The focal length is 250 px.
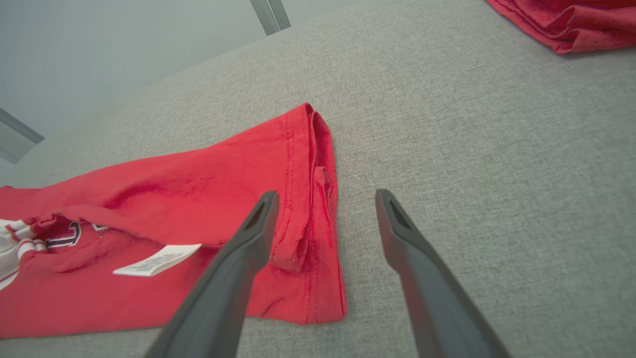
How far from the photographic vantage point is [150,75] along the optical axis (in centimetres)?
74.5

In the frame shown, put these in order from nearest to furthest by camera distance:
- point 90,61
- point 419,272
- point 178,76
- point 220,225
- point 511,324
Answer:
point 419,272
point 511,324
point 220,225
point 178,76
point 90,61

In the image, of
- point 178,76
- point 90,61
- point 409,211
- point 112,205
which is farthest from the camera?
point 90,61

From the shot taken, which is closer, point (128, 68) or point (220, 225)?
point (220, 225)

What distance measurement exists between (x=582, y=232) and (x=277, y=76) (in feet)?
0.874

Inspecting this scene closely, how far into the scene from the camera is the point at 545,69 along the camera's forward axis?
0.537 feet

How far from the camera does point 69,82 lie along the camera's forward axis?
0.742 meters

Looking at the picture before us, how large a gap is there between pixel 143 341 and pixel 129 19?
2.643 feet

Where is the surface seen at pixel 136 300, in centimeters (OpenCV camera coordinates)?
(-12.0, 8.2, 15.8)

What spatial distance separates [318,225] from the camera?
142 mm

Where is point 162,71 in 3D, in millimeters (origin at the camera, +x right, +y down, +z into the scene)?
(-476, -324, 736)

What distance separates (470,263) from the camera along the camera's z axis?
0.388 ft

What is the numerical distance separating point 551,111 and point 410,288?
0.156 m

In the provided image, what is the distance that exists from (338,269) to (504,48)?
0.209 m

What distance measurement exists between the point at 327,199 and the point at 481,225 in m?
0.083

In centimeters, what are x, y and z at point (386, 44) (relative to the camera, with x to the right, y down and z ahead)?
(6.8, -13.1, 23.8)

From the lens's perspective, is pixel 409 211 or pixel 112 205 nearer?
pixel 409 211

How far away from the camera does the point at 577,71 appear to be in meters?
0.155

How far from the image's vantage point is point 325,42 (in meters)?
0.283

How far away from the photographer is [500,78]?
0.561ft

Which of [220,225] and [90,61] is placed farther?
[90,61]

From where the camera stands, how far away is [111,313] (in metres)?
0.159

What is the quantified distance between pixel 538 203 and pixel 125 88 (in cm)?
102.1
